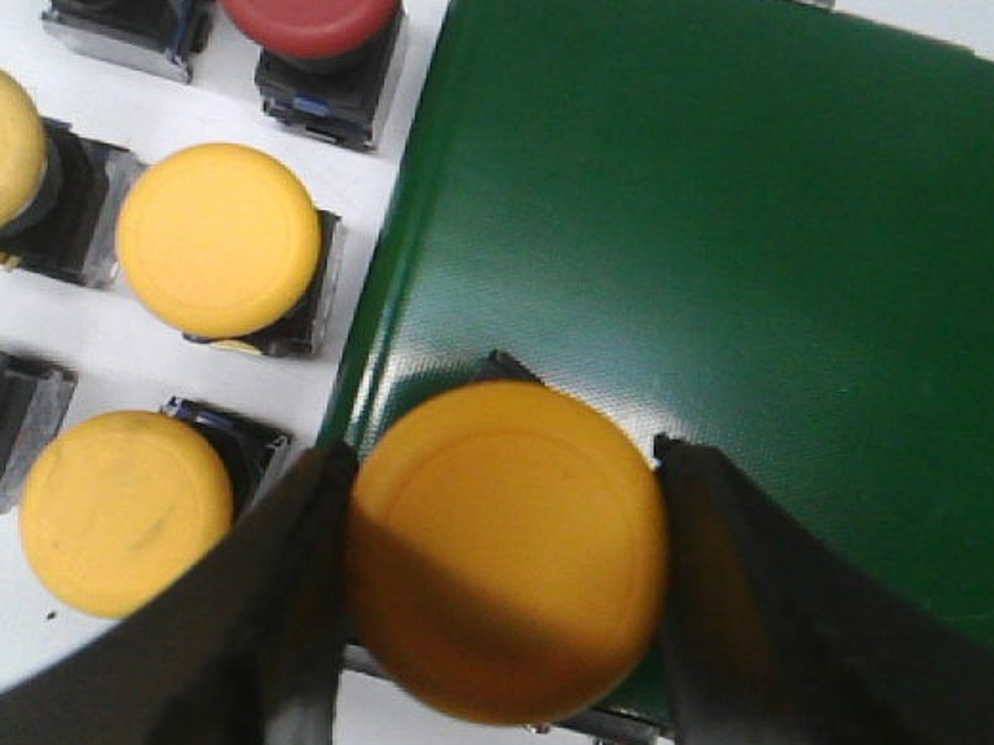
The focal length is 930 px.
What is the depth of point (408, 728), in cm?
24.5
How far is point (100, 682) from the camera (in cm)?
6.7
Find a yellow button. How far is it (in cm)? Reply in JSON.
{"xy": [509, 543], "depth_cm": 11.0}
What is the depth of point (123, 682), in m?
0.07
